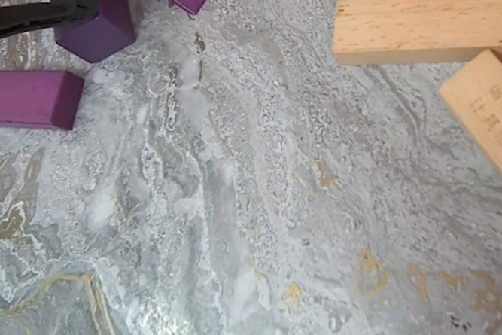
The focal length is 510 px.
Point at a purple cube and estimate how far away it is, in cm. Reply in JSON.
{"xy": [32, 99], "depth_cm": 27.7}
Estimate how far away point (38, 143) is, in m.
0.286
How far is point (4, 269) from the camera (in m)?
0.267
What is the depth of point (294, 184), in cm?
22.3
